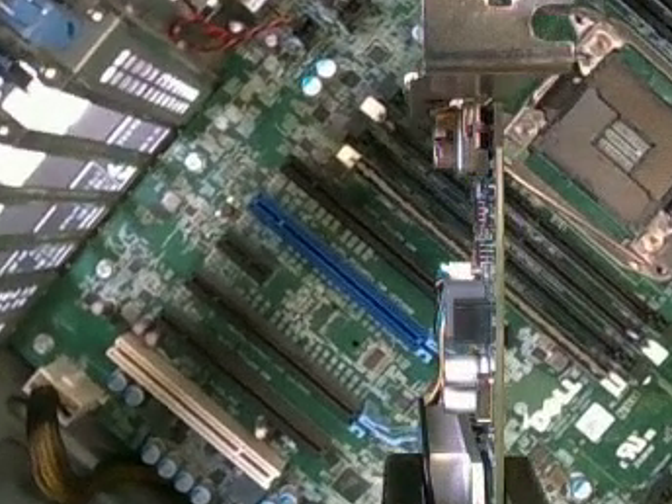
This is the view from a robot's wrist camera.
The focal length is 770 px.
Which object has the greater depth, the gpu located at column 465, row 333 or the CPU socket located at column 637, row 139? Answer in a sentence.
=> Of the gpu located at column 465, row 333 and the CPU socket located at column 637, row 139, the more distant from the viewpoint is the CPU socket.
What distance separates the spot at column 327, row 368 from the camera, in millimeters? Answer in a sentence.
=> The spot at column 327, row 368 appears at a camera distance of 324 mm.
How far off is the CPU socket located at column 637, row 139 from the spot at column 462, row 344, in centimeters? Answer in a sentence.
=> The real-world distance between the spot at column 462, row 344 and the CPU socket located at column 637, row 139 is approximately 20.0 cm.
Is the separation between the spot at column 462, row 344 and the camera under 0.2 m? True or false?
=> True
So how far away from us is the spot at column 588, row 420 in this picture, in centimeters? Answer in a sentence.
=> Looking through the camera, the spot at column 588, row 420 is about 31.4 cm away.
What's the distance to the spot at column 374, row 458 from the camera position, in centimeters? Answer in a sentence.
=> The range from the camera to the spot at column 374, row 458 is 32.3 cm.
